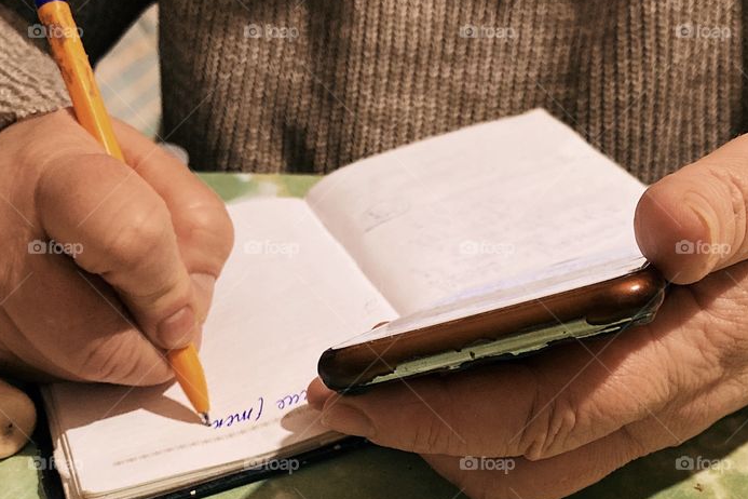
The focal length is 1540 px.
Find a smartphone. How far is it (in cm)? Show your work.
Location: (493, 327)
Opposite edges: (318, 369), (662, 285)
Size in the image = √((662 - 318)² + (369 - 285)²) = 354 px
Real size ≈ 9.4 cm
Distance from the camera = focal length · real size / size in the image = 1540 · 9.4 / 354 = 40.9 cm
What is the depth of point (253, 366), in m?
0.51
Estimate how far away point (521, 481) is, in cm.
45.9
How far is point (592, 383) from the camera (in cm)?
44.5
